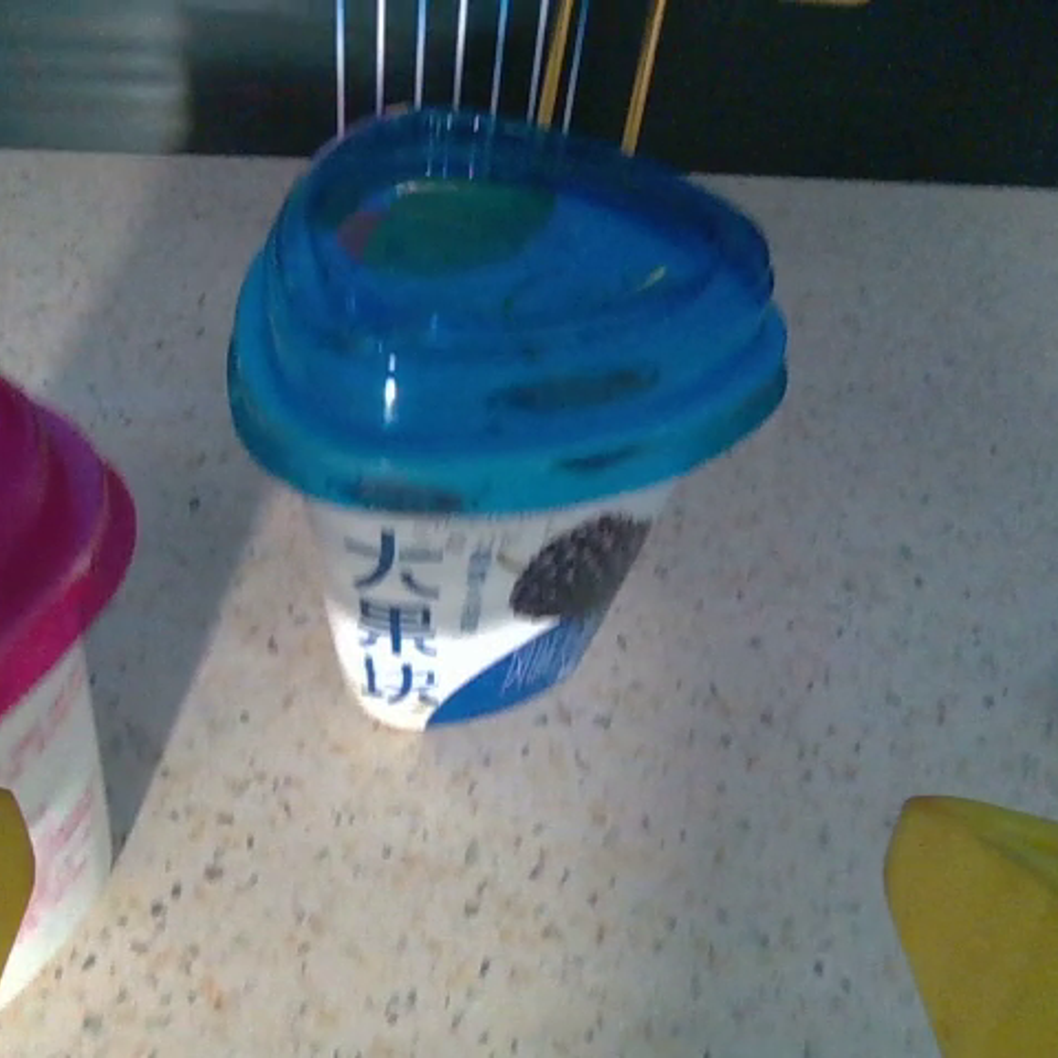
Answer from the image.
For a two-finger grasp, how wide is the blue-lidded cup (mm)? 89 millimeters.
